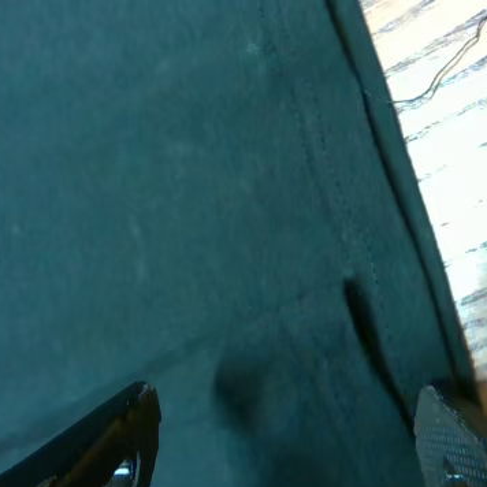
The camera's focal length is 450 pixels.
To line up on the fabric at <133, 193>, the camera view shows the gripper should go up.
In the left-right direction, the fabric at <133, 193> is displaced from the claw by 52mm left.
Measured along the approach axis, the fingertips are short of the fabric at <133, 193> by 71mm.
